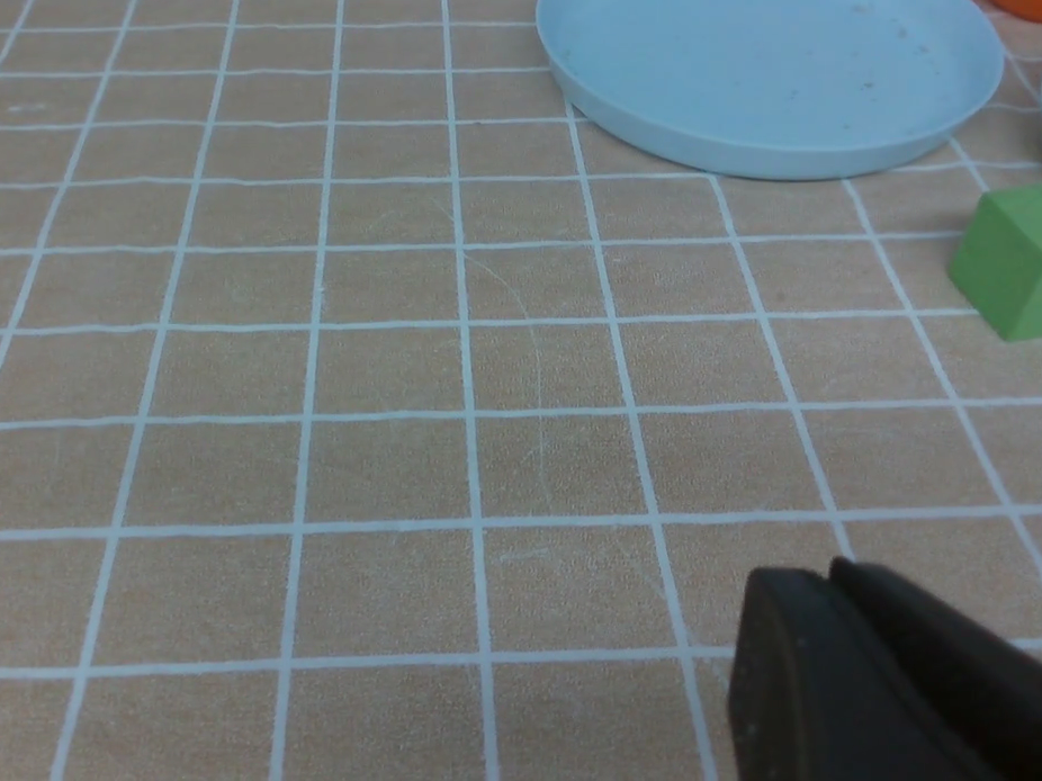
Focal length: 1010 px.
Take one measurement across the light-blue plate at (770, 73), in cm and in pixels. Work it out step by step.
Real size ≈ 17.3 cm
Edge pixels: (554, 75), (1002, 75)
Size in pixels = 1002 - 554 = 448 px
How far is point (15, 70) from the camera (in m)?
0.449
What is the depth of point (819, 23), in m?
0.461
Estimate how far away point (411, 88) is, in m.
0.440
